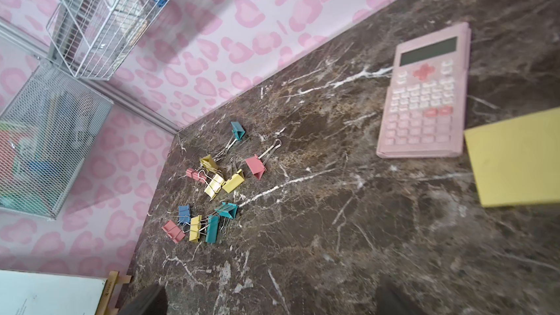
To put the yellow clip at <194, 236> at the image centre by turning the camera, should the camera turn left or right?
left
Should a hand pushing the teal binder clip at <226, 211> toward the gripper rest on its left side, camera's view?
yes
